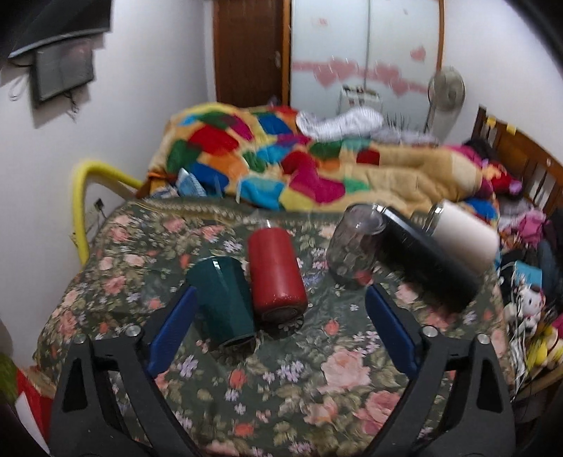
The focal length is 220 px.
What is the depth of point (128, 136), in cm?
112.4
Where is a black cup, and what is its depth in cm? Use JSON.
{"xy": [425, 260], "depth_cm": 24.0}
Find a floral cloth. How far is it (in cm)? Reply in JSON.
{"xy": [316, 380], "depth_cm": 18.9}
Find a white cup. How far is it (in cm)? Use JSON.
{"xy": [464, 232], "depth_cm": 24.0}
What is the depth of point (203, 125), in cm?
66.1
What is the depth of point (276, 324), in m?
0.24
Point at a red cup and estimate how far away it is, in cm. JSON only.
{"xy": [276, 272], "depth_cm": 23.0}
